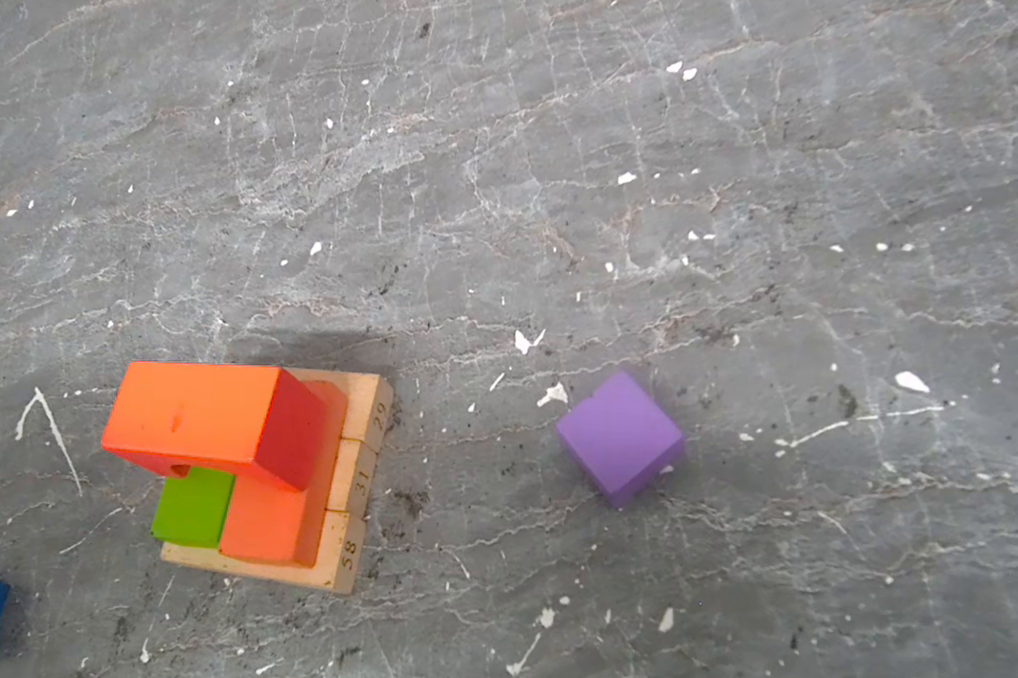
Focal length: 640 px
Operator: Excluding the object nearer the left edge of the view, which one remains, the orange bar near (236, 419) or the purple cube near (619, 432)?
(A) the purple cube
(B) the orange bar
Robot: (A) the purple cube
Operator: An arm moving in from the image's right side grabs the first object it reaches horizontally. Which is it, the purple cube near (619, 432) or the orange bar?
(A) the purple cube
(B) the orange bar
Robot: (A) the purple cube
